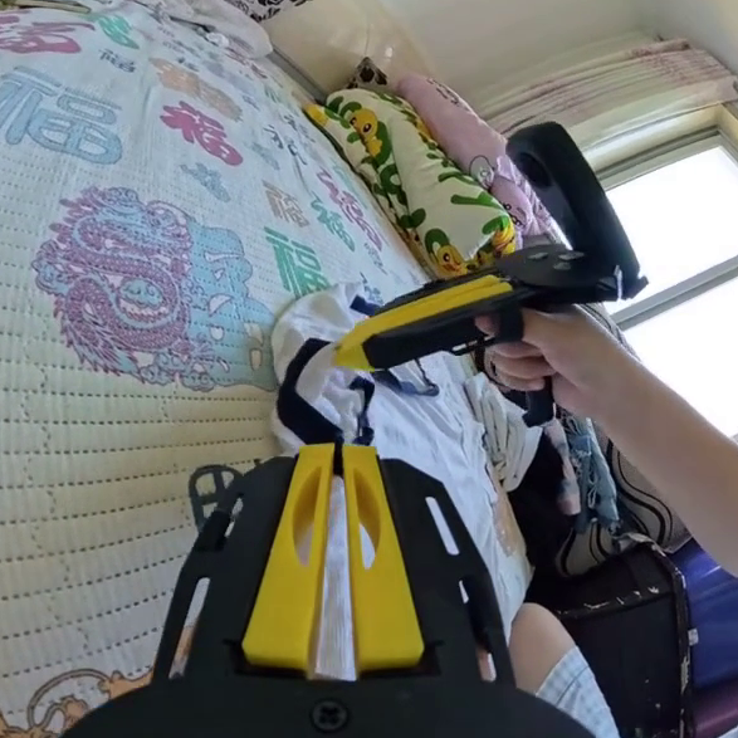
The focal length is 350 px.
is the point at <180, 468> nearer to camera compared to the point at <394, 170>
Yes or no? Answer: yes
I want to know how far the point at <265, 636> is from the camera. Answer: 2.1 inches
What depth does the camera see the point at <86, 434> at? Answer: 5.6 inches
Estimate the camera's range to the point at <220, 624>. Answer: 2.1 inches
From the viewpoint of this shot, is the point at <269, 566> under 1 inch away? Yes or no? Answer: no
